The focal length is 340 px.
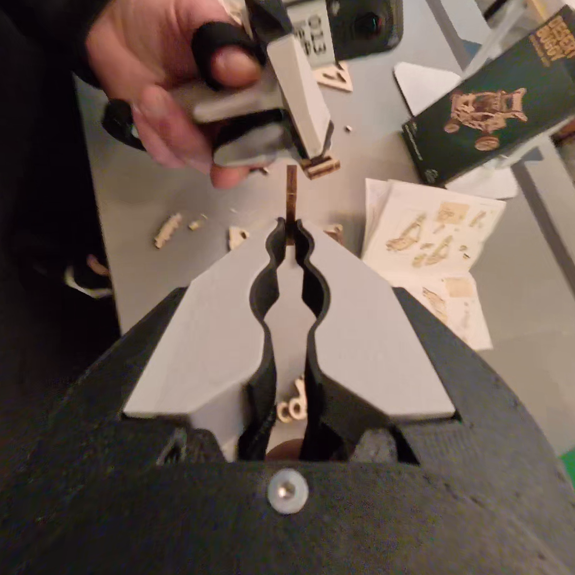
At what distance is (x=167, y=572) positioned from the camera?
0.150 ft

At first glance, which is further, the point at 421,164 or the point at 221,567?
the point at 421,164

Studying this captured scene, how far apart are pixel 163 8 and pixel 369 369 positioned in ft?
0.713

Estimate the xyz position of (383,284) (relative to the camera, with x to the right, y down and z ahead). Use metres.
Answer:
(0.027, -0.001, 0.097)

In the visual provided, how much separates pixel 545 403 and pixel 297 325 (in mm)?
316

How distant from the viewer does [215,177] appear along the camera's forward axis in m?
0.183

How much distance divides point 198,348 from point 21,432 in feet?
0.793

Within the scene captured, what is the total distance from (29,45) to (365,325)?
1.115 feet

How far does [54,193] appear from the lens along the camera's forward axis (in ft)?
0.860

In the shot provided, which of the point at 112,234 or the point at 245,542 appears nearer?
the point at 245,542

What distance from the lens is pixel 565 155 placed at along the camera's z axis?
7.342ft

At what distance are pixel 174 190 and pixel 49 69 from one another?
0.134 meters

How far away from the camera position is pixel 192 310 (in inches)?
3.46

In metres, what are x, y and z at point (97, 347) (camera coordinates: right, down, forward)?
(-0.157, 0.047, 0.293)

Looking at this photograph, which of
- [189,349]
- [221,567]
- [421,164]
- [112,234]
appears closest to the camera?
[221,567]

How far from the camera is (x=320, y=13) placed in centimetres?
21.1

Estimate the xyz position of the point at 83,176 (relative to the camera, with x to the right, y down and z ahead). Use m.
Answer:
(-0.162, -0.091, 0.268)

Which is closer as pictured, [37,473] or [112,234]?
[37,473]

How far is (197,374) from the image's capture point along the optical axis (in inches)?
2.87

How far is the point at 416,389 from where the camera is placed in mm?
70

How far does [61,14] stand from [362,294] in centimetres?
23.7

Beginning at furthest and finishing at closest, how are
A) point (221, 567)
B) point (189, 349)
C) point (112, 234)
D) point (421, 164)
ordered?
point (421, 164), point (112, 234), point (189, 349), point (221, 567)

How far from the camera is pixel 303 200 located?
326 millimetres
